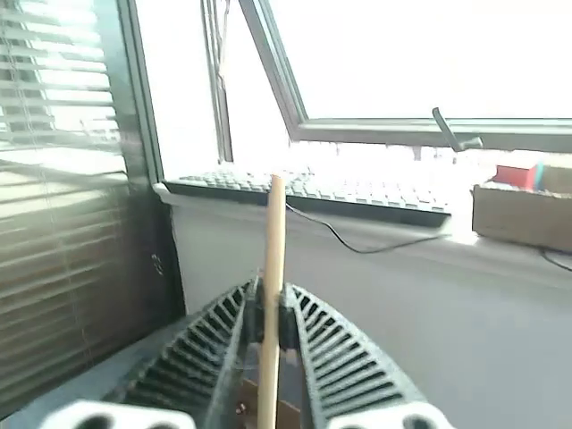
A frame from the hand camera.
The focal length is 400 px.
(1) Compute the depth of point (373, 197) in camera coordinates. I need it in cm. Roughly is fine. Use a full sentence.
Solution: In camera coordinates, point (373, 197) has a depth of 48 cm.
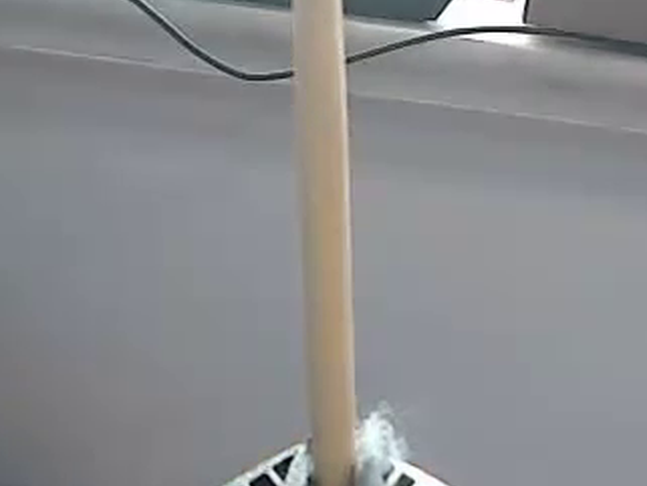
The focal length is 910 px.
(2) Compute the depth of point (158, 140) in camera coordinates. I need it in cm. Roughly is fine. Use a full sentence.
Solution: In camera coordinates, point (158, 140) has a depth of 42 cm.
